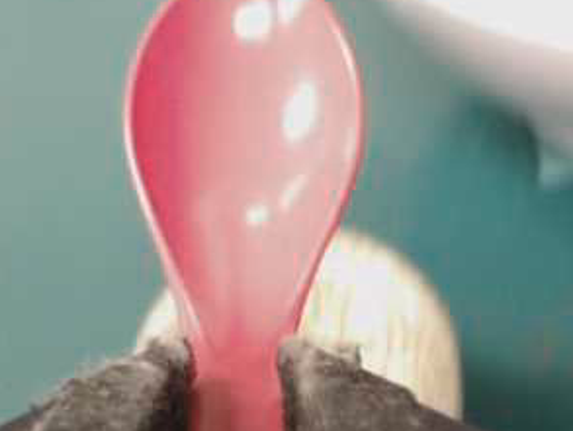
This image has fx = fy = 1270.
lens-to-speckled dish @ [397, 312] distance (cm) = 24.4
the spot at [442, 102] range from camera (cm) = 32.2
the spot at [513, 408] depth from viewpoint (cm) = 25.7
